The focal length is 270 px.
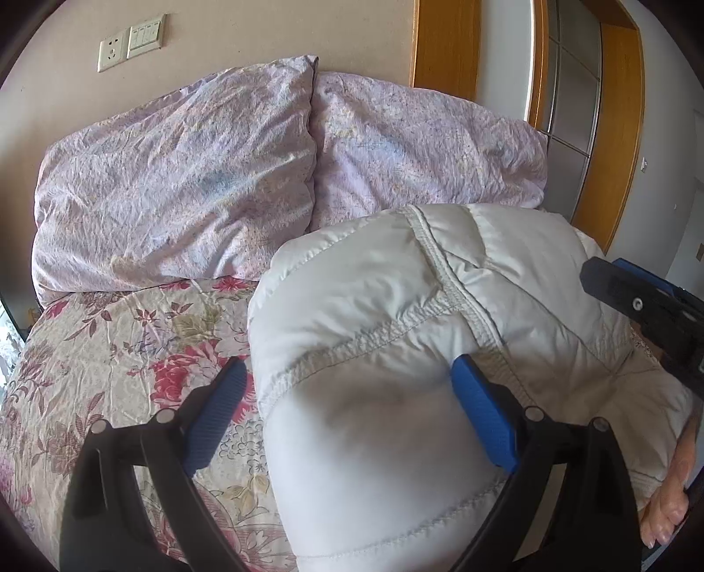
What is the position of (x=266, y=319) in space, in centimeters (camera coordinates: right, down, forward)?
(-5.3, 1.9, 16.5)

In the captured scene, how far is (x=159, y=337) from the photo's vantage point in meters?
0.282

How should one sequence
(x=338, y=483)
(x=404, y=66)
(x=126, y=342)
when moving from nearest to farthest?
1. (x=338, y=483)
2. (x=126, y=342)
3. (x=404, y=66)

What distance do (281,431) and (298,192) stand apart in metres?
0.347

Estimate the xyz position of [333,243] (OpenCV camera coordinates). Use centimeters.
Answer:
(-1.1, -3.0, 17.7)

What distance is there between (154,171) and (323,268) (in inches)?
14.46

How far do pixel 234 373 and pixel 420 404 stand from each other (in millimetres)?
79

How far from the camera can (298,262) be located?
18.0 centimetres

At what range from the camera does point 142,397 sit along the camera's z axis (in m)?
0.212

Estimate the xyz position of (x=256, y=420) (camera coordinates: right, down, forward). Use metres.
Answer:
(-0.079, 0.111, 0.199)

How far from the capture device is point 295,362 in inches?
5.09

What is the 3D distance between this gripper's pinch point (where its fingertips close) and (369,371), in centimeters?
1.5

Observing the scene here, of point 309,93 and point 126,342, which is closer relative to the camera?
point 126,342

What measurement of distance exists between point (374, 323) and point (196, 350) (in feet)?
0.805

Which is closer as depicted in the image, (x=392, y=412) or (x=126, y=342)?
(x=392, y=412)

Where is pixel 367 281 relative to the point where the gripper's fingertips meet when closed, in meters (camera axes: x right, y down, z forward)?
(0.009, -0.038, 0.014)

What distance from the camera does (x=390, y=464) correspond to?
8.6cm

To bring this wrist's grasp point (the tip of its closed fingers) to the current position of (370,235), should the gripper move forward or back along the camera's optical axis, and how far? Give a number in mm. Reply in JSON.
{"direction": "forward", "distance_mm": 37}

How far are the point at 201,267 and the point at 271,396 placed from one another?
0.306 meters

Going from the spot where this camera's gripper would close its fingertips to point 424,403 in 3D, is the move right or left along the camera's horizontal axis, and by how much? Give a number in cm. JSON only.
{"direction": "right", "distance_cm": 3.2}

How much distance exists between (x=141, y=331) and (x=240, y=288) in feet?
0.531

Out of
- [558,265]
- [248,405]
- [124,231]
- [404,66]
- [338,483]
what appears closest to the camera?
[338,483]

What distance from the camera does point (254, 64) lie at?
340 mm

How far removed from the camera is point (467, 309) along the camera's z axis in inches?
5.05

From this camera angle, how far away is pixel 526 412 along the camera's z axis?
0.069 metres

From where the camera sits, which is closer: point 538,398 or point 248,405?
point 538,398

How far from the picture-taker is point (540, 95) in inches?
18.21
